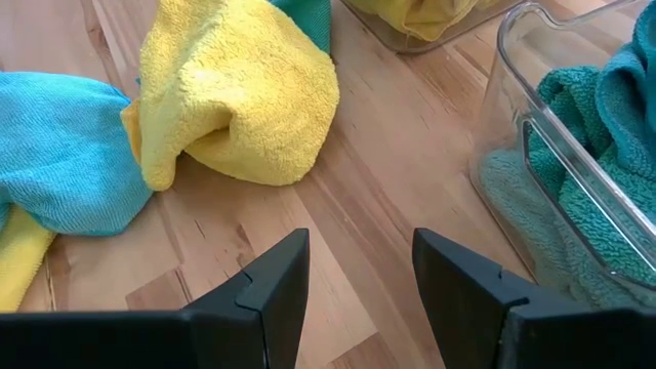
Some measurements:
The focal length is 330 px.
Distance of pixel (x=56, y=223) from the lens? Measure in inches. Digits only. 8.5
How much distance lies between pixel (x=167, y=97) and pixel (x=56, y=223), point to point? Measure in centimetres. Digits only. 11.5
